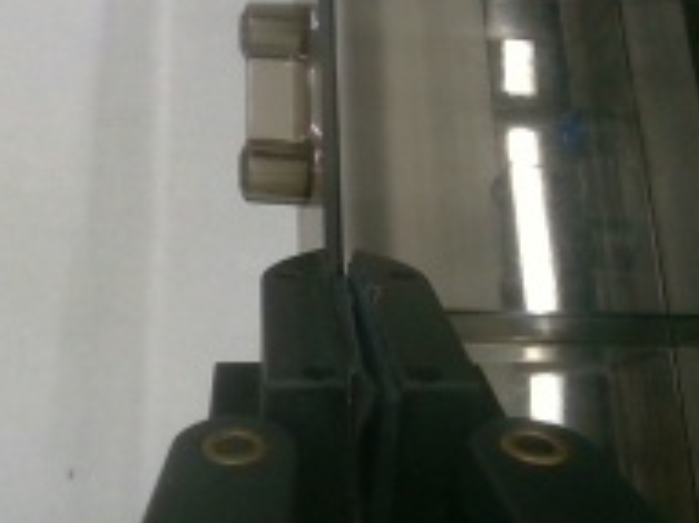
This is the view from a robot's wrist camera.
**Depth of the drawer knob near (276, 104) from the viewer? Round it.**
About 4 inches.

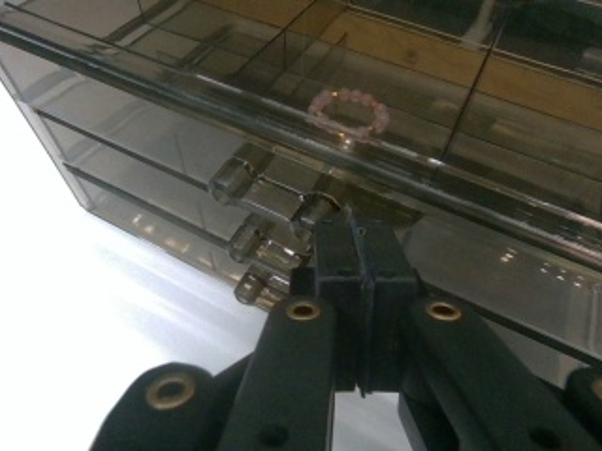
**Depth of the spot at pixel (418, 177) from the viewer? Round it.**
About 4 inches.

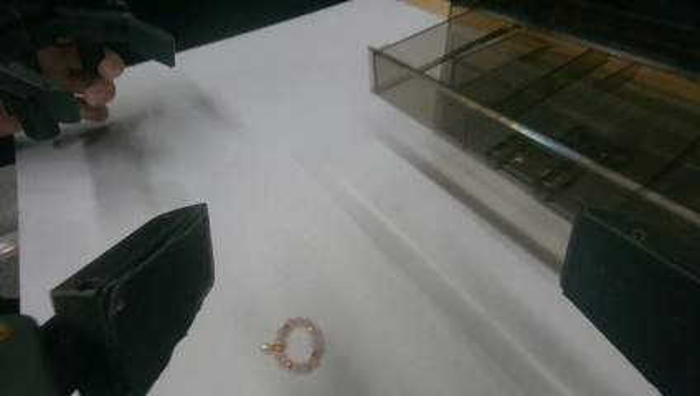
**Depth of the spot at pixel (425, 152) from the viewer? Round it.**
About 11 inches.

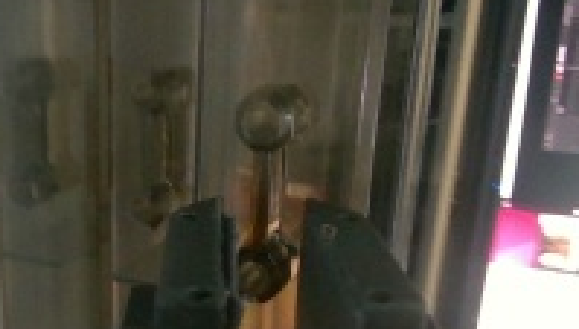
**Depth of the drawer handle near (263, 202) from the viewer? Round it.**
About 5 inches.

